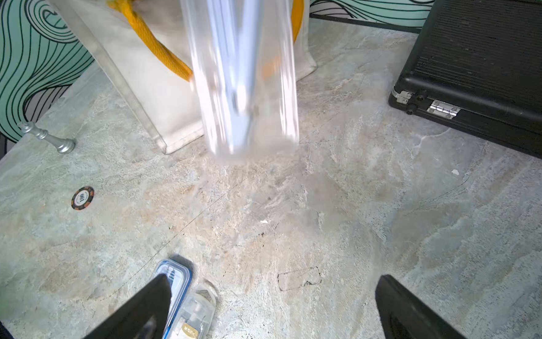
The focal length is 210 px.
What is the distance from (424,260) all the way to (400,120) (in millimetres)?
194

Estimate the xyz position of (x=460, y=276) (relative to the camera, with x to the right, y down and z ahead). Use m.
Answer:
(0.223, 0.118, 0.243)

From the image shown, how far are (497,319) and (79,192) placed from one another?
2.036ft

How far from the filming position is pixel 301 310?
0.25 metres

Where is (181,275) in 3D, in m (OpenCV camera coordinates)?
(-0.120, 0.131, 0.274)

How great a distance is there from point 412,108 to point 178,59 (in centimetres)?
32.3

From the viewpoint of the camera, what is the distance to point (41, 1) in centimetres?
46.3

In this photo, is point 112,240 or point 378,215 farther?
point 112,240

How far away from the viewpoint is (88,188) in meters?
0.37

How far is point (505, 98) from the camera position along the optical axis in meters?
0.25

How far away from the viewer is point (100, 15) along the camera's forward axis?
0.21 meters

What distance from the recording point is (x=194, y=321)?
25.2cm

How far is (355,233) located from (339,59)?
30.7 centimetres

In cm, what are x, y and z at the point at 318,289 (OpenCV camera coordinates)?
(6.0, 14.0, 26.0)

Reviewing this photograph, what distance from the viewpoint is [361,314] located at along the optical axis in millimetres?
243

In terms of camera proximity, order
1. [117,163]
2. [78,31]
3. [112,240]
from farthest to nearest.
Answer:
1. [117,163]
2. [112,240]
3. [78,31]

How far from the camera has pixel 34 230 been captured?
0.36 metres

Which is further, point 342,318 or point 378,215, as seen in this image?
point 378,215

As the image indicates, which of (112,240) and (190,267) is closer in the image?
(190,267)

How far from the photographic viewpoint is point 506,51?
0.901 ft

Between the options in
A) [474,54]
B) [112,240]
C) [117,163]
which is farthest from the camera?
[117,163]

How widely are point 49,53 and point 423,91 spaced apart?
0.79 meters

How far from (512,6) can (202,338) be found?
1.971 ft
